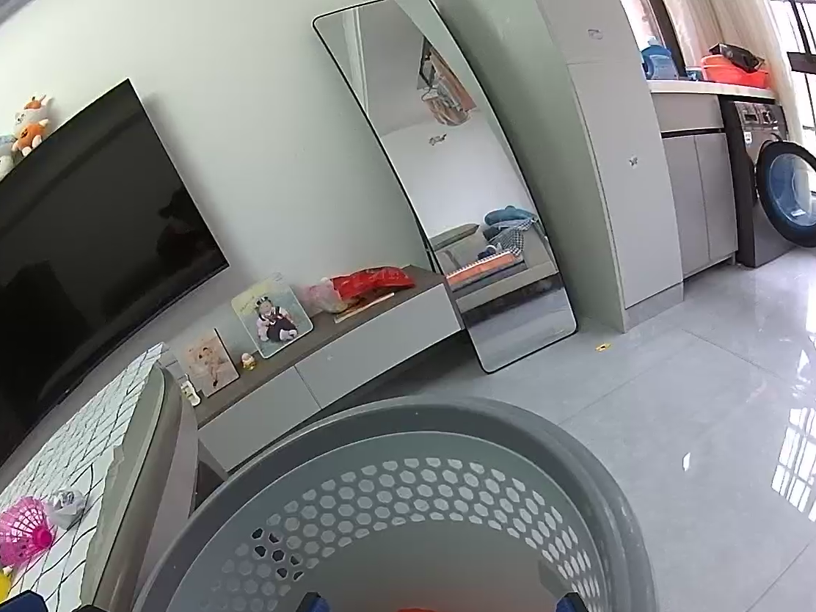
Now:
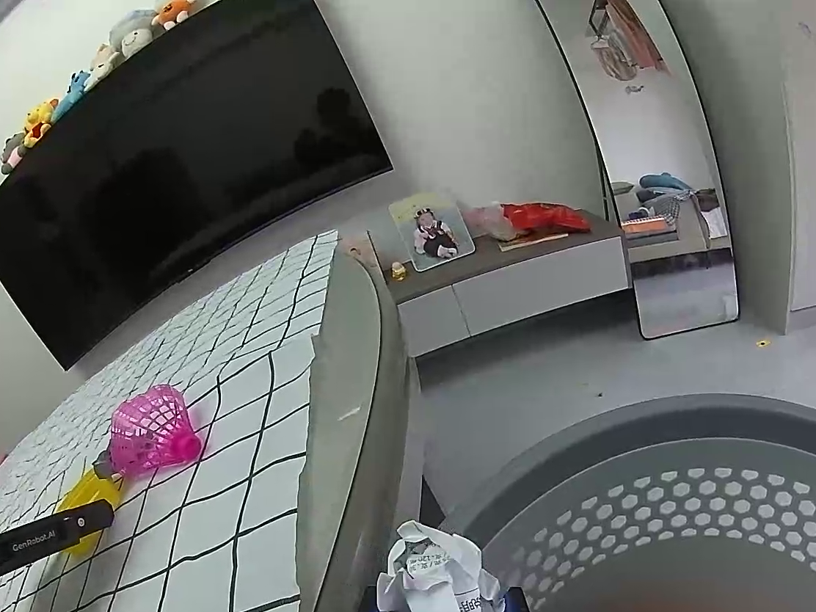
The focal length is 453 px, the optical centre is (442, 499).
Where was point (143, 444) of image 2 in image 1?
[21, 543]
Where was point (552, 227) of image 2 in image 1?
[377, 290]
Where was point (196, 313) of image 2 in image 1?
[63, 435]
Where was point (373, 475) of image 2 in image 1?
[130, 532]
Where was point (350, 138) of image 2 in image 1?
[188, 242]
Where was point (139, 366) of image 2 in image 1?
[24, 487]
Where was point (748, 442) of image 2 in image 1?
[372, 444]
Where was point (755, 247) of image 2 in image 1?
[580, 258]
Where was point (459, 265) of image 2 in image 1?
[300, 344]
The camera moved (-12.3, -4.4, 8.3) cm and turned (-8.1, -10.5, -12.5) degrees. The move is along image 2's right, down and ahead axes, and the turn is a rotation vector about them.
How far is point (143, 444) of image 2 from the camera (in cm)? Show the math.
In image 1: (21, 543)
Lens distortion: too large to triangulate
Estimated depth ≈ 22.8 cm
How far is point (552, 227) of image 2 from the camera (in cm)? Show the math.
In image 1: (377, 290)
Lens distortion: too large to triangulate
Estimated depth ≈ 112.7 cm
